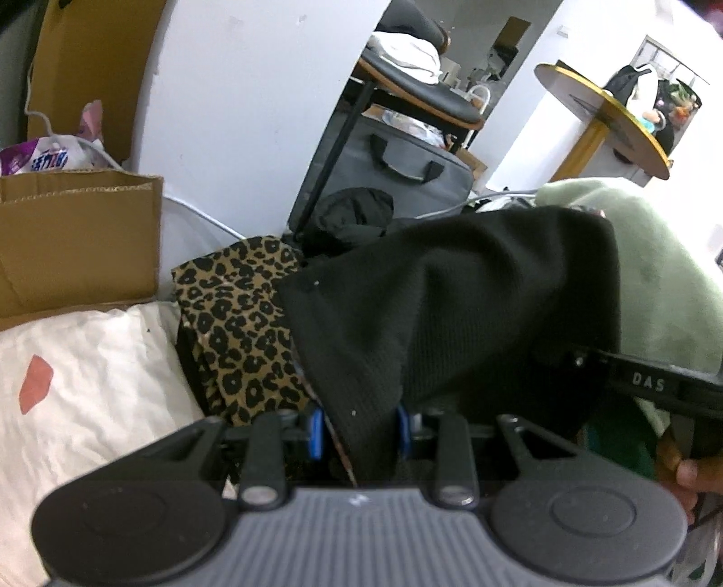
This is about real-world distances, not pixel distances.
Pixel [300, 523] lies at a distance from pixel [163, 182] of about 34.9 centimeters.
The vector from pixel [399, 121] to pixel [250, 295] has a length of 53.2 centimeters.
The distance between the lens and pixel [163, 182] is 28.0 centimeters.
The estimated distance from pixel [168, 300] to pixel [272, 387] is 24.3 centimeters.
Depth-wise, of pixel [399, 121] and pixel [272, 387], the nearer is pixel [272, 387].
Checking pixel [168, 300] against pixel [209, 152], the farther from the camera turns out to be pixel [168, 300].
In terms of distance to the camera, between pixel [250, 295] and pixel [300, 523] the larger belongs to pixel [250, 295].
